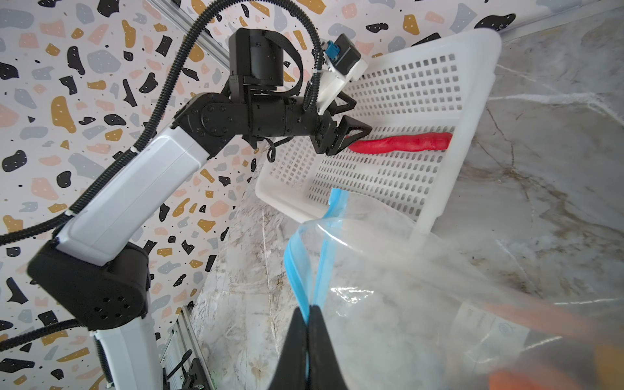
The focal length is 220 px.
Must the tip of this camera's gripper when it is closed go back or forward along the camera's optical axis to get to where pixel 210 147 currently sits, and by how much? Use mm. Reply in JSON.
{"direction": "forward", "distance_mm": 176}

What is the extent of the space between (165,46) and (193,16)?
109mm

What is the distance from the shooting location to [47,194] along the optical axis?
51.4 centimetres

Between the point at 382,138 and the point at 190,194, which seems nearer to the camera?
the point at 382,138

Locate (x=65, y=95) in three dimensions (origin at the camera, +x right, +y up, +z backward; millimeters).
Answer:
(-568, 215, -514)

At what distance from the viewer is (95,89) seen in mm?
542

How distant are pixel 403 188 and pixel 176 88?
670mm

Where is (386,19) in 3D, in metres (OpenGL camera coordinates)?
(0.149, 0.302, -0.408)

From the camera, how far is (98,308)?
256 millimetres

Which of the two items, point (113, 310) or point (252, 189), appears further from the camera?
point (252, 189)

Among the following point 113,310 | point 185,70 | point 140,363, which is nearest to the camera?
point 113,310

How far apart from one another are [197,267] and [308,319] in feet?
2.50

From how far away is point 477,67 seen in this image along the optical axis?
0.784ft

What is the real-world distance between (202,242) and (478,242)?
0.73m

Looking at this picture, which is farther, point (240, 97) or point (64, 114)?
point (64, 114)

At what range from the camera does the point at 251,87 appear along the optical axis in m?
0.28

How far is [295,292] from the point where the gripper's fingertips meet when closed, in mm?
12

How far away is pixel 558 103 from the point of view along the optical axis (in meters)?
0.25

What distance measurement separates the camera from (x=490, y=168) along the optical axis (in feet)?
0.88

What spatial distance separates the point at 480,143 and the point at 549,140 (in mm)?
62

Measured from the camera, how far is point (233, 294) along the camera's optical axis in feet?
1.78

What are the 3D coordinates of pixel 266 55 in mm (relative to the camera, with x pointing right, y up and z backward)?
(-50, 160, -272)

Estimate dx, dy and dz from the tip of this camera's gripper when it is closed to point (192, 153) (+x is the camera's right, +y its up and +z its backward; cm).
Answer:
(-13.7, 9.5, -16.8)

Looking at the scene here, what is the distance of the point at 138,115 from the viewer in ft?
1.96

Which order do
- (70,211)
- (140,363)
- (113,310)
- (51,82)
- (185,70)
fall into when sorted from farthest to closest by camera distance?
1. (185,70)
2. (51,82)
3. (140,363)
4. (113,310)
5. (70,211)

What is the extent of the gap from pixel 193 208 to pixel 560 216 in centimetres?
78.2

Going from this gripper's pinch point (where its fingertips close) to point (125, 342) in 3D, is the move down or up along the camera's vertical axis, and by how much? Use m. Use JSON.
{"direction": "down", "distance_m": 0.137}
